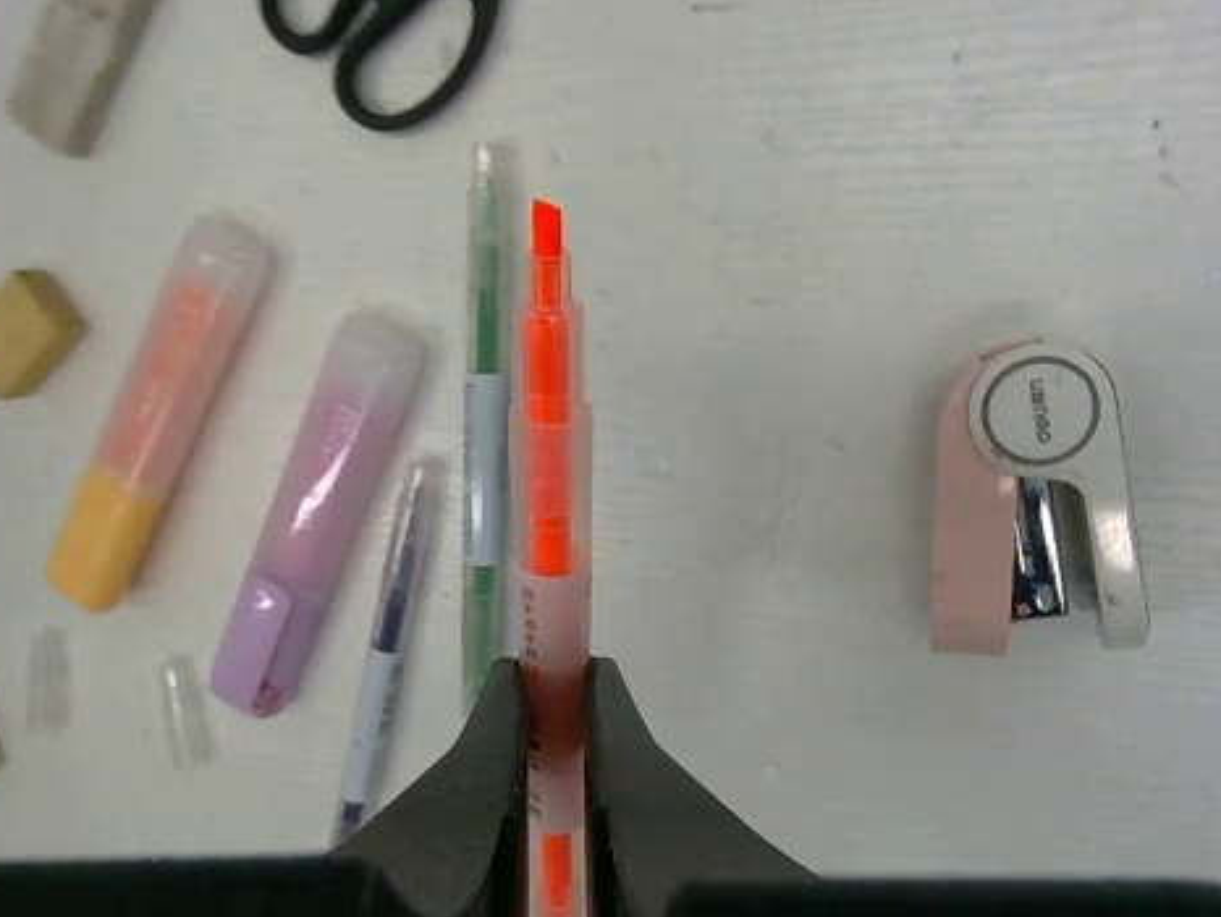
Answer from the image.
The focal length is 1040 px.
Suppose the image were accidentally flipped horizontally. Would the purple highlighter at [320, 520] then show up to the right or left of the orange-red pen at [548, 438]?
right

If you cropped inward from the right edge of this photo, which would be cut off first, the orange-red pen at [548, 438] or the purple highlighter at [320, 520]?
the orange-red pen

